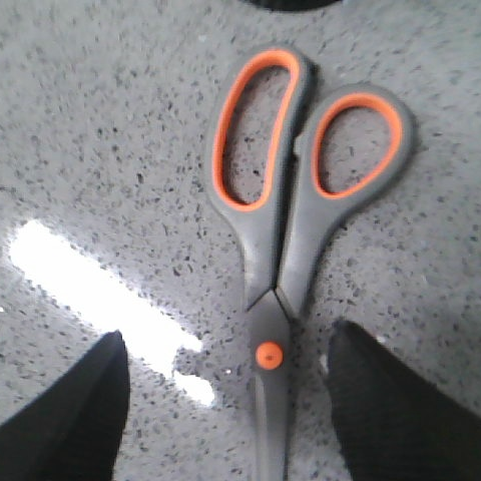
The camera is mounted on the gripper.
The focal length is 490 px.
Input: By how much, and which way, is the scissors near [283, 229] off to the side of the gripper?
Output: Around 2.0 cm right.
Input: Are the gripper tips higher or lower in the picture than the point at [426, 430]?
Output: The gripper tips are higher in the picture.
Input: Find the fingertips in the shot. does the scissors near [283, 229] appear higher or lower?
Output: In the shot, the scissors near [283, 229] appears higher than the fingertips.
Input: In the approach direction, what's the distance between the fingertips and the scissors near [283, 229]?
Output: Looks like 7.8 cm.
